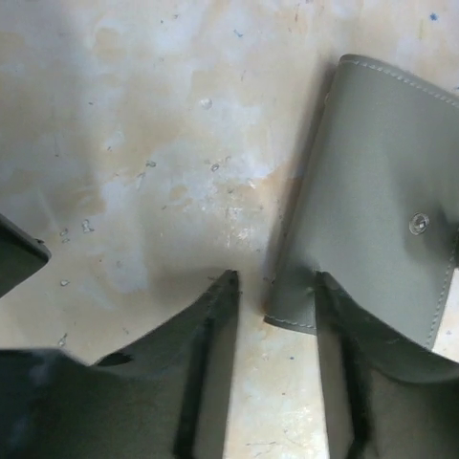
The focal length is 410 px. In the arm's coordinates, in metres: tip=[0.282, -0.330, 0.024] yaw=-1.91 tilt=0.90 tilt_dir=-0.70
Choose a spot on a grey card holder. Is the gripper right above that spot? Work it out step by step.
Grey card holder: at (401, 145)
Going straight down, the gripper lands at: (262, 278)
Error right in the picture ≈ 0.048 m
Error up in the picture ≈ 0.051 m
Picture right, in the arm's axes = (cos(yaw), sin(yaw)) = (cos(-1.91), sin(-1.91)) = (-0.333, -0.943)
Picture up, in the arm's axes = (-sin(yaw), cos(yaw)) = (0.943, -0.333)
Move = error right × picture right + error up × picture up = 0.048 × (-0.333, -0.943) + 0.051 × (0.943, -0.333) = (0.032, -0.062) m
Target = tip + move = (0.282, -0.330) + (0.032, -0.062) = (0.314, -0.392) m
Distance to move = √(0.032² + (-0.062)²) = 0.070 m
Lined up (within 0.02 m)? 0.070 ≥ 0.02, so no
